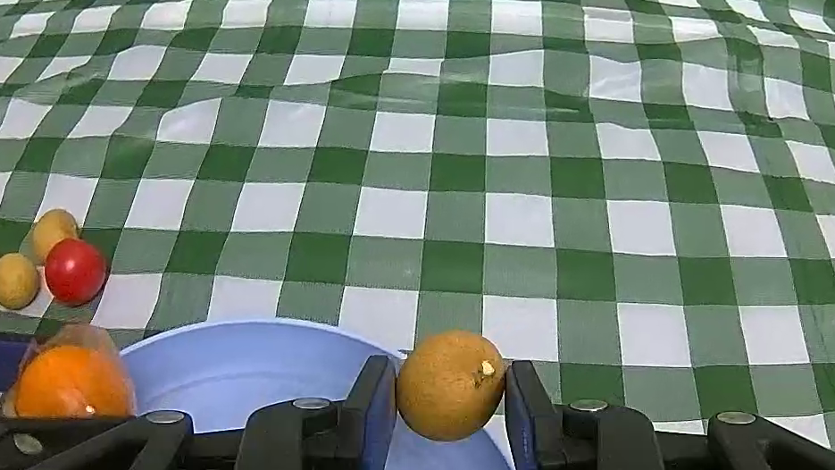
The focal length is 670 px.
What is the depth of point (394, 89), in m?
0.38
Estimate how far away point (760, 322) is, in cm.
28.9
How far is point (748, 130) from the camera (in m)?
0.37
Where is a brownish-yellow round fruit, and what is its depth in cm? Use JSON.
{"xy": [451, 384], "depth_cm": 13.4}
